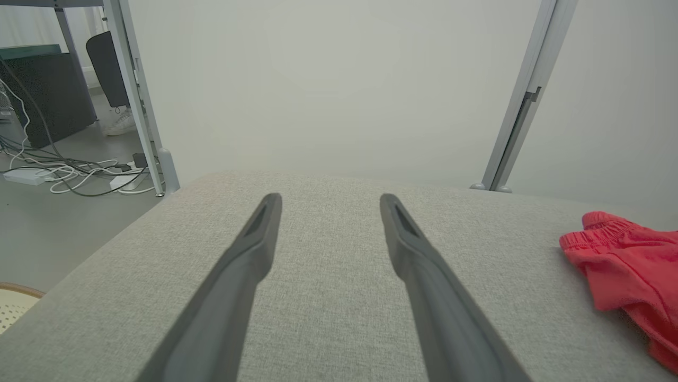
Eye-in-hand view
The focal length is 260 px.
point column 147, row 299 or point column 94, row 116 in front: point column 147, row 299
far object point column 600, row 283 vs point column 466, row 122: point column 466, row 122
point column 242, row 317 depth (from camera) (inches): 2.7
